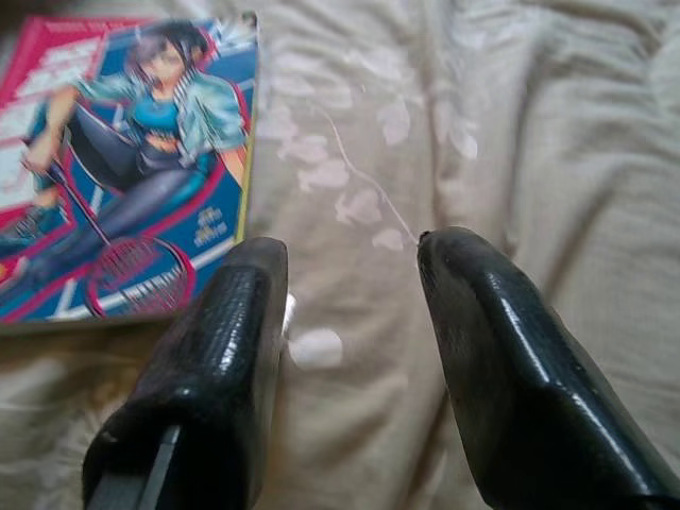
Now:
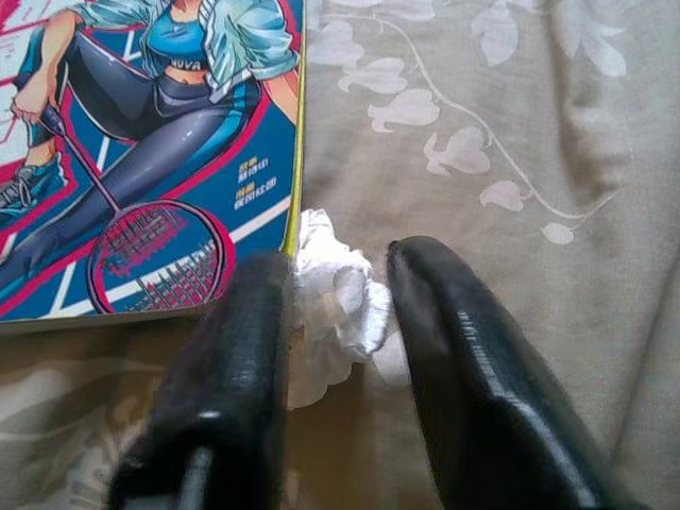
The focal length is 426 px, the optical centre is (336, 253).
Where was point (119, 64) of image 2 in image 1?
[110, 131]
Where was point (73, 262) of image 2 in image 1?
[73, 280]
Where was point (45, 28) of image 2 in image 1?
[49, 98]
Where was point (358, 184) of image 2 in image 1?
[287, 228]
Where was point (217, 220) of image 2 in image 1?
[182, 252]
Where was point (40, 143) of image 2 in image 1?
[45, 190]
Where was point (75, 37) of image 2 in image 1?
[75, 107]
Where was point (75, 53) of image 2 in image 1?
[75, 120]
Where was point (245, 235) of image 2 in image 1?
[203, 264]
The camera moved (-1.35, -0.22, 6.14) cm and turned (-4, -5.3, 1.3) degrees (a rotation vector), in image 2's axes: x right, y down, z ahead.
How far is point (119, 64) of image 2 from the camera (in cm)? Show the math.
Match in image 1: (110, 131)
Lens distortion: small
Corrected for the turn = (110, 131) rotated by (4, 5.3, -1.3) degrees = (151, 109)
Shift in y = 109 − 64 = 45 px
Pixels from centre = 109 − 253 = -144 px
Depth = (focal length × move down − pixels from centre × move ahead) ÷ shift = (426 × (-0.22) − (-144) × 6.14) ÷ 45 = (-93.72 − (-884.16)) ÷ 45 = 790.44 ÷ 45 = 17.6 cm
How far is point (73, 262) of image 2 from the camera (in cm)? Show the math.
Match in image 1: (73, 280)
Lens distortion: small
Corrected for the turn = (73, 280) rotated by (4, 5.3, -1.3) degrees = (125, 255)
Shift in x = 125 − 73 = 52 px
Pixels from centre = 125 − 336 = -211 px
Depth = (focal length × move right − pixels from centre × move ahead) ÷ shift = (426 × (-1.35) − (-211) × 6.14) ÷ 52 = (-575.1 − (-1295.54)) ÷ 52 = 720.44 ÷ 52 = 13.9 cm
